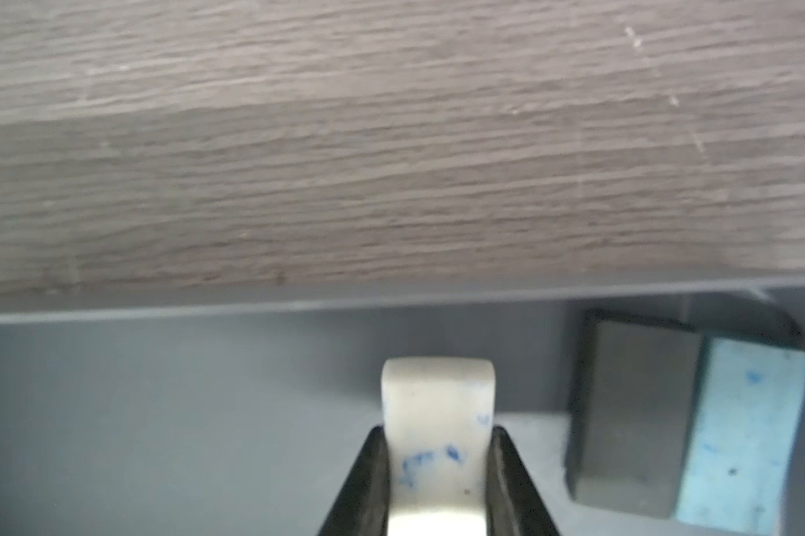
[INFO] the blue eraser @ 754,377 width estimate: 2.4 cm
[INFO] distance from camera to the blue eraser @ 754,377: 9.2 cm
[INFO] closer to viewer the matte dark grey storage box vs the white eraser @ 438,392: the white eraser
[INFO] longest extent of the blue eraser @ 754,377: 4.4 cm
